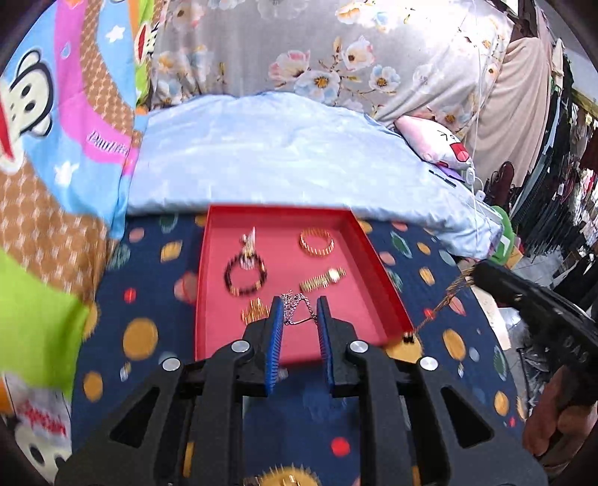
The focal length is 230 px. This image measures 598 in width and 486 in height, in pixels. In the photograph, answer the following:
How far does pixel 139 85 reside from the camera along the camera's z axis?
0.525 metres

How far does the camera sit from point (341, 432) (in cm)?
18.0

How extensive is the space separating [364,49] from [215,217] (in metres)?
1.039

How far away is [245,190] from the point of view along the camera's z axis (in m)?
0.397

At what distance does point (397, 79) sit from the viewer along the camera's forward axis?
869mm

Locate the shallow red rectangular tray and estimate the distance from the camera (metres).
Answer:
[388,299], 0.287 metres

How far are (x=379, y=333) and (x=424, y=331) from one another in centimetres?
8.4

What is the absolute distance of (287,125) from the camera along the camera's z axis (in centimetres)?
74.7

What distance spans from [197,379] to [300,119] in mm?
946

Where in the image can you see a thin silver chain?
[295,301]

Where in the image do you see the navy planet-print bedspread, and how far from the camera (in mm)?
(149, 336), 213 mm

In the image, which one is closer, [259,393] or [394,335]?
[259,393]

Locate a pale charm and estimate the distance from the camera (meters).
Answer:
[249,245], 0.336 meters

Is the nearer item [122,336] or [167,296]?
[122,336]

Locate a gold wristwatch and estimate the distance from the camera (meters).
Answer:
[323, 280], 0.328 meters

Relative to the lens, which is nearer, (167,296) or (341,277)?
(167,296)

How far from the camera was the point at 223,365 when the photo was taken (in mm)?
68

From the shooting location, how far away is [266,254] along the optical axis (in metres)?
0.347

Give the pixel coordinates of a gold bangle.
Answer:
(317, 242)

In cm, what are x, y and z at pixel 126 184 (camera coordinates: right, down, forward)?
(-31.6, -10.7, 32.2)

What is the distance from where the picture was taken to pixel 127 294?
243mm

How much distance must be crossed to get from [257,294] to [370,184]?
0.388 m

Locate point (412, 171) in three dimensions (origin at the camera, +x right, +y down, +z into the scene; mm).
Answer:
(399, -252, 717)
